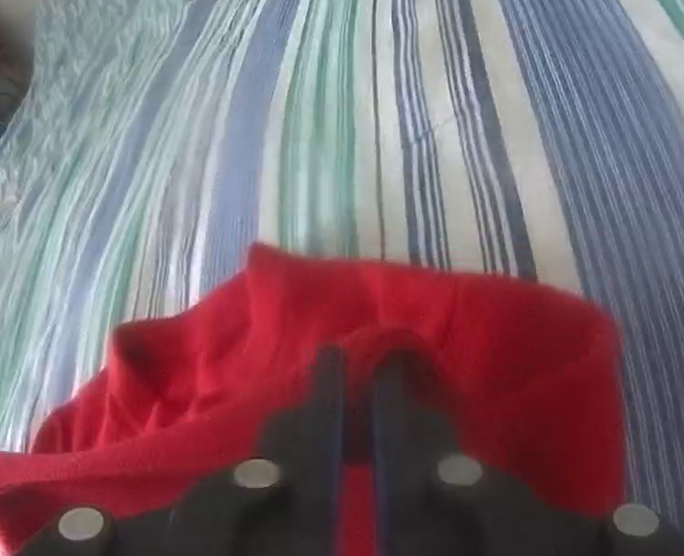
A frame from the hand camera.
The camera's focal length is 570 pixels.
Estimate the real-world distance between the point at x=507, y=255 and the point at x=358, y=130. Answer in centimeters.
11.5

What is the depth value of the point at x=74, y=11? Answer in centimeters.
120.9

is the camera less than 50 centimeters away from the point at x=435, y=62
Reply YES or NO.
YES

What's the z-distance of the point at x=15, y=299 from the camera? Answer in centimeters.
57.2

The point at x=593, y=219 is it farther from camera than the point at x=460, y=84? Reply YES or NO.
NO

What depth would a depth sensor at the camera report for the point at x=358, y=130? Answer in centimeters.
26.9

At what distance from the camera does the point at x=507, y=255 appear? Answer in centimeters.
18.7

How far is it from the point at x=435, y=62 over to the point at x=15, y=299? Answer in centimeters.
54.2

